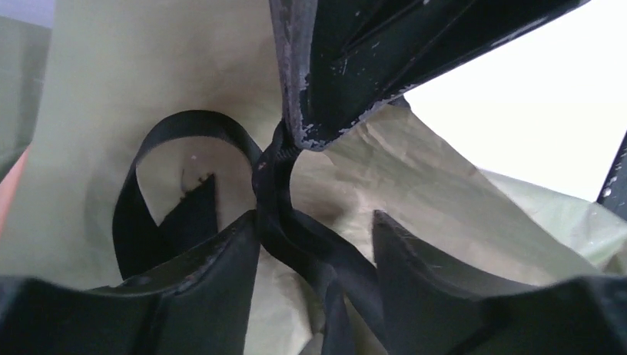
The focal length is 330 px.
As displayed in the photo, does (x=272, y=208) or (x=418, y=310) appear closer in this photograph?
(x=418, y=310)

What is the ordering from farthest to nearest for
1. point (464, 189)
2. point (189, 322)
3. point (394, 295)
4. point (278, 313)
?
point (464, 189), point (278, 313), point (394, 295), point (189, 322)

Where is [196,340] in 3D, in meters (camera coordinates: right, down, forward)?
(-0.026, 0.037, 0.074)

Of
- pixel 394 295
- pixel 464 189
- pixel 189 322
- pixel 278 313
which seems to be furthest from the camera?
pixel 464 189

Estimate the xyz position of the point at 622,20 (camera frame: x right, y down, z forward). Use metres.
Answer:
(0.214, -0.109, 0.224)

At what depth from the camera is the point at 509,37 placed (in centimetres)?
7.1

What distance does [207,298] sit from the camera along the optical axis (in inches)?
3.21

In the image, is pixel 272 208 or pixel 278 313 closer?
pixel 272 208

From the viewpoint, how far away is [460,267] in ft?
0.273

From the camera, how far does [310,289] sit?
161mm

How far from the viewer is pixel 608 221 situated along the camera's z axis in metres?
0.249

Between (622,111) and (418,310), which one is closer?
(418,310)

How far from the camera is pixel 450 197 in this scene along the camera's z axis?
18.9 centimetres

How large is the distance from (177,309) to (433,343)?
0.179 feet

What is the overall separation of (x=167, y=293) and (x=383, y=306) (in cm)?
8.8

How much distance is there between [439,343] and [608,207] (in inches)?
11.21

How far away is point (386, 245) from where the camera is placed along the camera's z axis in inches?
4.71

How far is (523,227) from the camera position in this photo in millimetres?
199

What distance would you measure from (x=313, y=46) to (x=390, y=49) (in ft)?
0.066

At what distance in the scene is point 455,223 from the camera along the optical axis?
19.1 cm

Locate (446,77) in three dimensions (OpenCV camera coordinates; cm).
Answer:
(8.5, -6.3, 20.7)

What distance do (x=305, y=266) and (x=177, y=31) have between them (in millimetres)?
129

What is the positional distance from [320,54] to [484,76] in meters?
0.185
